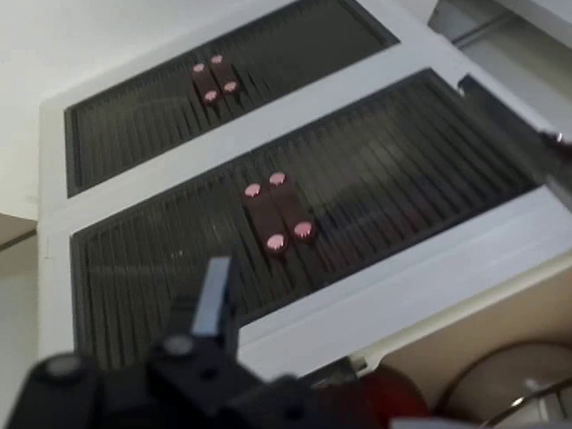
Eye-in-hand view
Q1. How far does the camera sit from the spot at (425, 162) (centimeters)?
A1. 53.4 centimeters.

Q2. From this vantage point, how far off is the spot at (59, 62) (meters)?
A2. 0.819 meters.

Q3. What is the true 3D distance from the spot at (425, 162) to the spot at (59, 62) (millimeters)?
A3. 519 millimeters.

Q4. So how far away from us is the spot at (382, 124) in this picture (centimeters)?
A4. 58.7 centimeters.

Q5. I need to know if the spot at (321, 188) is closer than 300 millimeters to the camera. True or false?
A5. False.

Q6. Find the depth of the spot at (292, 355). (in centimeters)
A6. 44.6 centimeters.

